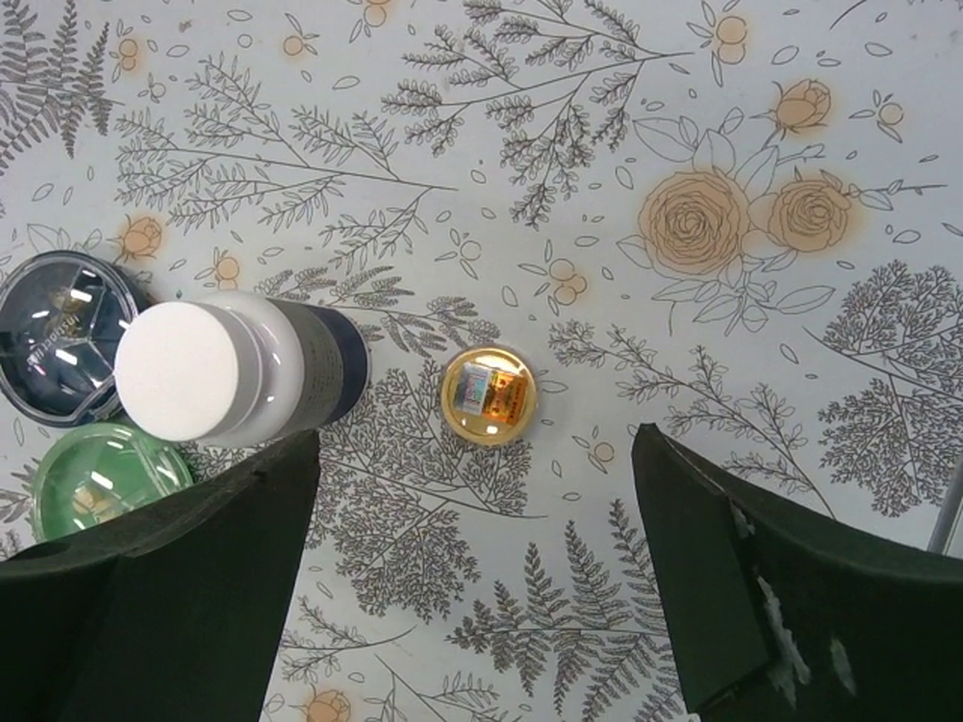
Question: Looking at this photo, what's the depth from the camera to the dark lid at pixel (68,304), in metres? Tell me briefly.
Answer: 0.247 meters or so.

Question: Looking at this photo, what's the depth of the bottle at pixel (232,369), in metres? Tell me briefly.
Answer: 0.158 meters or so.

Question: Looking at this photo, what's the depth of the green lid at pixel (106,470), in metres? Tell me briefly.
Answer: 0.251 meters or so.

